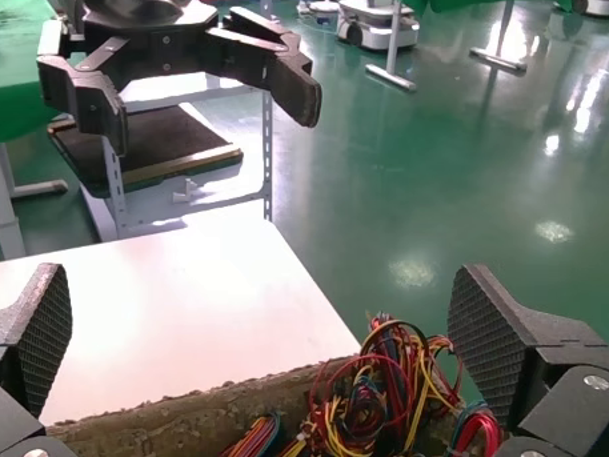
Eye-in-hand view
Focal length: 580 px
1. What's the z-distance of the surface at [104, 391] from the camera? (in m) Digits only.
0.736
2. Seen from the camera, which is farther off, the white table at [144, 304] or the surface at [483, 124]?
surface at [483, 124]
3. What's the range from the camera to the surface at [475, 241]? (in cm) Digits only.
227.0
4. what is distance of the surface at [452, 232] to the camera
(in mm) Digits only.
2322
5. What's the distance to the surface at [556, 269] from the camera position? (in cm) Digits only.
214.1
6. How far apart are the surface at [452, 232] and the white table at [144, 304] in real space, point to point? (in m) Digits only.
1.637
